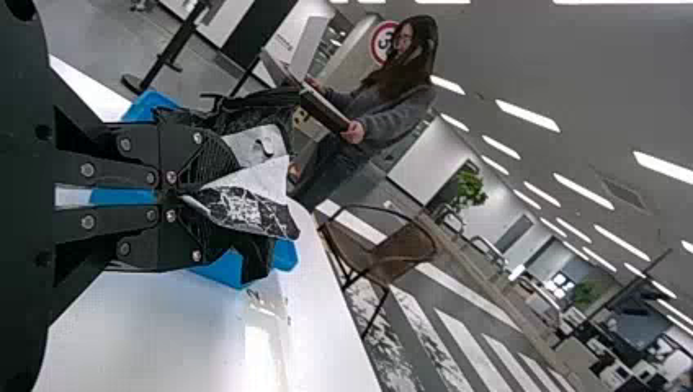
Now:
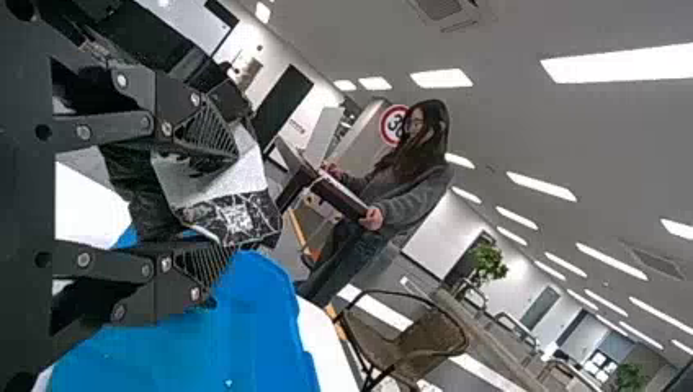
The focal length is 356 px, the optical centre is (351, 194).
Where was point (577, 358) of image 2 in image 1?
[540, 278]
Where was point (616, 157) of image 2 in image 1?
[604, 88]
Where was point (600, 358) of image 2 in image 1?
[561, 279]
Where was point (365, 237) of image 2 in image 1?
[347, 152]
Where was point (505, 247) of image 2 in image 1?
[488, 175]
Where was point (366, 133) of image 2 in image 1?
[357, 51]
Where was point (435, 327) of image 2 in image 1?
[409, 239]
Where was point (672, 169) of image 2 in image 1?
[654, 101]
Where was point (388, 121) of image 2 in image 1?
[378, 39]
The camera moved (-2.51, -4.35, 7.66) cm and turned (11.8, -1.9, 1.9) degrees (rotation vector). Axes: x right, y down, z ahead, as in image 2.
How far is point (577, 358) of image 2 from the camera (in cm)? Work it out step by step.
In image 1: (540, 278)
Lens distortion: small
Corrected for the turn = (540, 278) rotated by (-11.8, 1.9, -1.9) degrees = (574, 356)
Shift in x = 574 − 577 = -3 px, too small to triangulate
Depth by eye ≈ 614.6 cm
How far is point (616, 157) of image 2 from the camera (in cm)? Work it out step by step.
In image 1: (604, 88)
Lens distortion: small
Corrected for the turn = (604, 88) rotated by (-11.8, 1.9, -1.9) degrees = (609, 154)
Shift in x = 609 − 616 = -7 px, too small to triangulate
Depth by eye ≈ 333.7 cm
